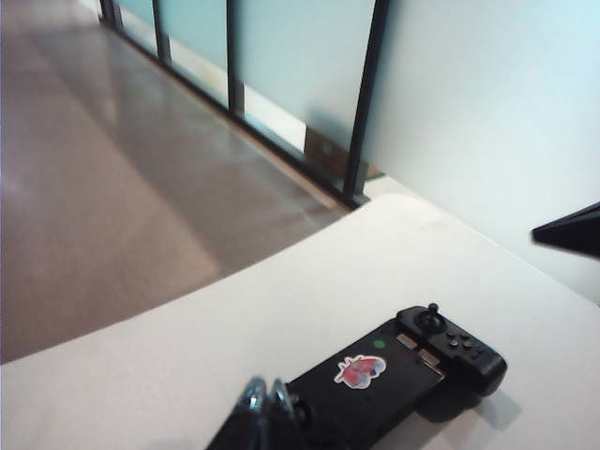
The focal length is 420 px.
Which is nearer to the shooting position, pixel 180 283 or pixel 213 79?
pixel 180 283

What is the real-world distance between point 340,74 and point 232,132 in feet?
3.149

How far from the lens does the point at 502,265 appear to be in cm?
58.2

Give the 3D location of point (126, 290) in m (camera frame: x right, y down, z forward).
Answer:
(-0.621, 0.218, 1.459)

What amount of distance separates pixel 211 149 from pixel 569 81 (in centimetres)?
173.8

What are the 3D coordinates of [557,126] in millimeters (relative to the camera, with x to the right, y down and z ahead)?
(655, -263, 1124)

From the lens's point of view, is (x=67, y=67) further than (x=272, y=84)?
Yes

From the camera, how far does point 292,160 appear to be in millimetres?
2268

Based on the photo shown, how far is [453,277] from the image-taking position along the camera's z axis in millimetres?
551

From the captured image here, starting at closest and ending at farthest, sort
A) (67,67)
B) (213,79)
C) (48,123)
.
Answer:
(48,123) → (213,79) → (67,67)

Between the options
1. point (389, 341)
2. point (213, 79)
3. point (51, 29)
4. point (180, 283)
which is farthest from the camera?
point (51, 29)

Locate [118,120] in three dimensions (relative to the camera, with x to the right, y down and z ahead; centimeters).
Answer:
(-110.2, -61.6, 248.9)

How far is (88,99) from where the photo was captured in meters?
2.662

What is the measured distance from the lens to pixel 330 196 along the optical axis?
2.080m

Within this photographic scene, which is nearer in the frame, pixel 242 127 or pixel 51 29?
pixel 242 127

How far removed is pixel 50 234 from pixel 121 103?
51.74 inches

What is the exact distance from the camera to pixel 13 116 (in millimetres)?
2381

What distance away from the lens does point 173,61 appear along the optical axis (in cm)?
315.8

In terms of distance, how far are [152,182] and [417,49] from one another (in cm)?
130.6

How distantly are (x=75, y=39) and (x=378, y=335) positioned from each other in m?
4.061

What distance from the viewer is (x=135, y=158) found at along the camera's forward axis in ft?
7.107

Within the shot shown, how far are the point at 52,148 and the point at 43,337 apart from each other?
4.071 feet

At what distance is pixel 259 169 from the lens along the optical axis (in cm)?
222.8
